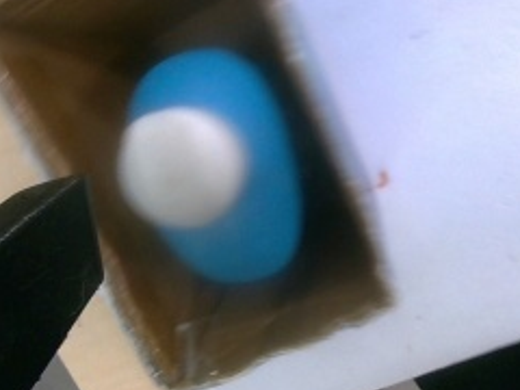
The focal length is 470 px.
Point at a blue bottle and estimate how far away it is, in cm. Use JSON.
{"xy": [245, 198], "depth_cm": 13.6}
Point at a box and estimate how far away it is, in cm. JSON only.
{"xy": [191, 339], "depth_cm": 19.1}
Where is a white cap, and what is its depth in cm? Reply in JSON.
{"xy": [180, 167], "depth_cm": 12.2}
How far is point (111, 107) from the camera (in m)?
0.22
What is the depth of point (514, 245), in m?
0.31
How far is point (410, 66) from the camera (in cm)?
29.8
